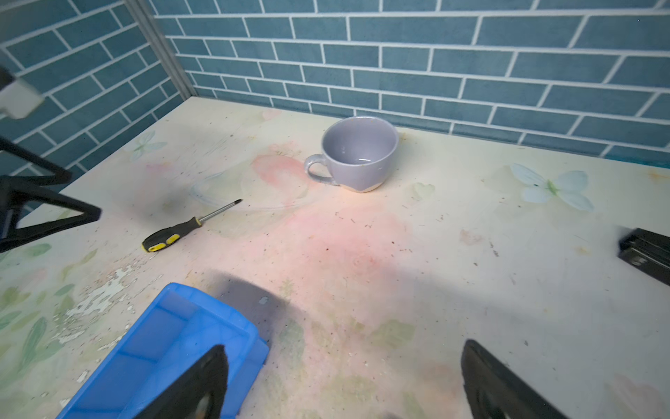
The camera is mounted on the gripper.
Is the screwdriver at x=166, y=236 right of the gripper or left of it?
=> Left
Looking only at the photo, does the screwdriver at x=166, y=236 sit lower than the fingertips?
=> No
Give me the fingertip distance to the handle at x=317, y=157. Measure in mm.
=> 296 millimeters
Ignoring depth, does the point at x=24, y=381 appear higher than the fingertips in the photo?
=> No
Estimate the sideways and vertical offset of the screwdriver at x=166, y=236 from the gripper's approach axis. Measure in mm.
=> Left: 270 millimeters, then down: 103 millimeters
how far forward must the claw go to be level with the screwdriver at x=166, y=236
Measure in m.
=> 0.260 meters
